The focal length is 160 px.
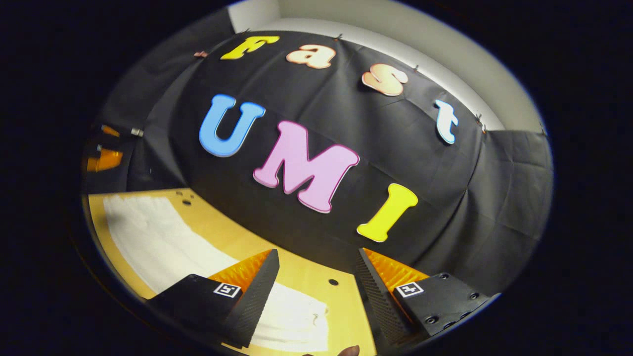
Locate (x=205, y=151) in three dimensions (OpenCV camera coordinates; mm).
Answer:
(-609, -187, 695)

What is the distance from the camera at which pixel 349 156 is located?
0.600 metres

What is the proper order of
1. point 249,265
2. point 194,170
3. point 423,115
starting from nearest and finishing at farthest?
point 249,265 < point 423,115 < point 194,170

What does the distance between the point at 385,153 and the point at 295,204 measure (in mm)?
446

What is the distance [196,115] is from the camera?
64.8 cm

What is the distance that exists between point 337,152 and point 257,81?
559 mm

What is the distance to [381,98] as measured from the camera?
1.804 ft

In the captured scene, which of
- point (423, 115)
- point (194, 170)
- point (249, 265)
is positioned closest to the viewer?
point (249, 265)

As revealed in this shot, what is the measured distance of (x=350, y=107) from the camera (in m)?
0.574

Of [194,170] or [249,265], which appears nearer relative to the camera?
[249,265]

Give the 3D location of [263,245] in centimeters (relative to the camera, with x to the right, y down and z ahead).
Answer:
(-26.8, 36.1, 69.9)

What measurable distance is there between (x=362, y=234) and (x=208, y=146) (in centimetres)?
90.0

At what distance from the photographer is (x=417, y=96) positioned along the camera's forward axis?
0.523 metres

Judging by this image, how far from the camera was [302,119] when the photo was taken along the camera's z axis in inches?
23.74

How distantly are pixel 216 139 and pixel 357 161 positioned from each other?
678mm

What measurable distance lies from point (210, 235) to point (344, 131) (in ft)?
2.526

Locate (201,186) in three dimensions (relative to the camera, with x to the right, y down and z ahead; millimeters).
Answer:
(-680, 32, 753)

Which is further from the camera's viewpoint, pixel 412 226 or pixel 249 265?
pixel 412 226

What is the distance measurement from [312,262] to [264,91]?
38.52 inches

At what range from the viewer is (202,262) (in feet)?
1.197

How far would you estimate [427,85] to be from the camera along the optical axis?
50.1 cm

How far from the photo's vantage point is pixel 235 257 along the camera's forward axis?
508 millimetres

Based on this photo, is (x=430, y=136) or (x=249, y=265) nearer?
(x=249, y=265)
